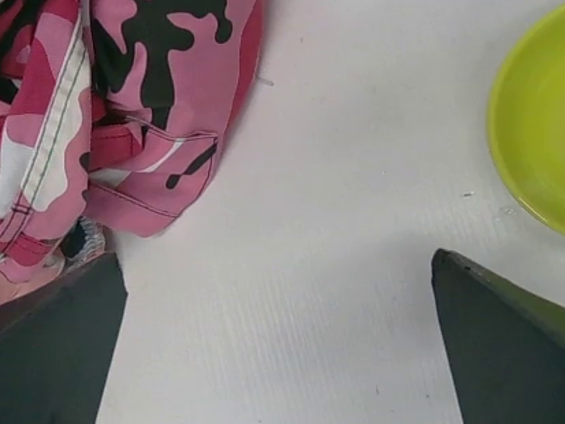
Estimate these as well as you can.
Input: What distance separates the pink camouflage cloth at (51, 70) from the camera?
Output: 277 millimetres
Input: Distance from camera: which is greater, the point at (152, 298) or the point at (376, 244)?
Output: the point at (152, 298)
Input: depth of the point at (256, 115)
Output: 352 millimetres
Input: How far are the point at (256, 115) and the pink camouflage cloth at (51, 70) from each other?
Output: 129 millimetres
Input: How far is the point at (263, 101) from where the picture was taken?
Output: 351 millimetres
